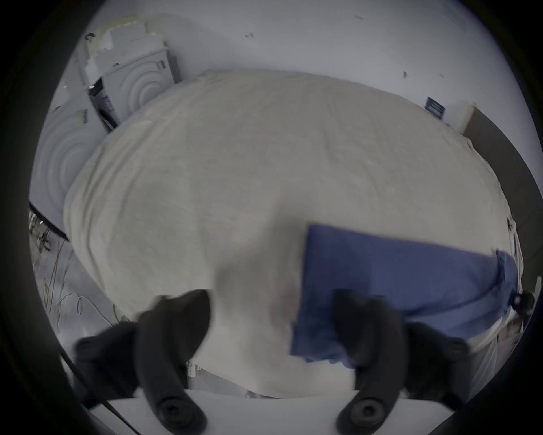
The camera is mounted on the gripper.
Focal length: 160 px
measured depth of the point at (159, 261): 0.16 meters
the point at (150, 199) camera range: 0.20 meters
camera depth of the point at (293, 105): 0.33 meters
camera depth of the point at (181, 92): 0.51 meters
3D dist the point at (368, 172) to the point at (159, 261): 0.32 meters
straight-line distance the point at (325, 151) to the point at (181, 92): 0.75 meters
